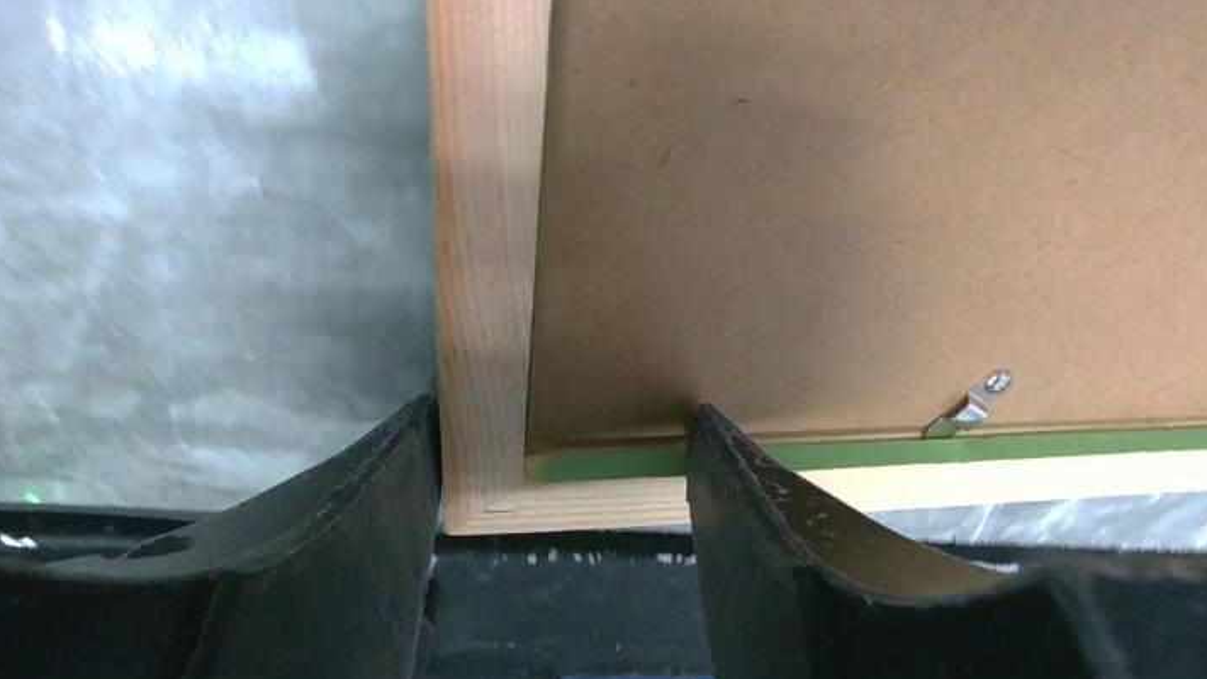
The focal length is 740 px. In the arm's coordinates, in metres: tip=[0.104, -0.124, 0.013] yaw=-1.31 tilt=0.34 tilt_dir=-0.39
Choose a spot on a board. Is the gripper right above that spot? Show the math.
Board: pixel (902, 136)
Spot straight below the gripper: (566, 395)
Error right in the picture ≈ 0.063 m
Error up in the picture ≈ 0.053 m
Picture right, in the arm's axes = (cos(yaw), sin(yaw)) = (cos(-1.31), sin(-1.31)) = (0.258, -0.966)
Picture up, in the arm's axes = (-sin(yaw), cos(yaw)) = (0.966, 0.258)
Move = error right × picture right + error up × picture up = 0.063 × (0.258, -0.966) + 0.053 × (0.966, 0.258) = (0.067, -0.047) m
Goal = tip + move = (0.104, -0.124) + (0.067, -0.047) = (0.171, -0.171) m
Distance to move = √(0.067² + (-0.047)²) = 0.082 m
Lined up (within 0.02 m)? 0.082 ≥ 0.02, so no
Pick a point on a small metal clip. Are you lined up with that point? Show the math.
Small metal clip: pixel (970, 408)
Spot straight below the gripper: (566, 395)
Error right in the picture ≈ 0.098 m
Error up in the picture ≈ -0.017 m
Picture right, in the arm's axes = (cos(yaw), sin(yaw)) = (cos(-1.31), sin(-1.31)) = (0.258, -0.966)
Picture up, in the arm's axes = (-sin(yaw), cos(yaw)) = (0.966, 0.258)
Move = error right × picture right + error up × picture up = 0.098 × (0.258, -0.966) + (-0.017) × (0.966, 0.258) = (0.009, -0.099) m
Goal = tip + move = (0.104, -0.124) + (0.009, -0.099) = (0.113, -0.223) m
Distance to move = √(0.009² + (-0.099)²) = 0.099 m
Lined up (within 0.02 m)? 0.099 ≥ 0.02, so no
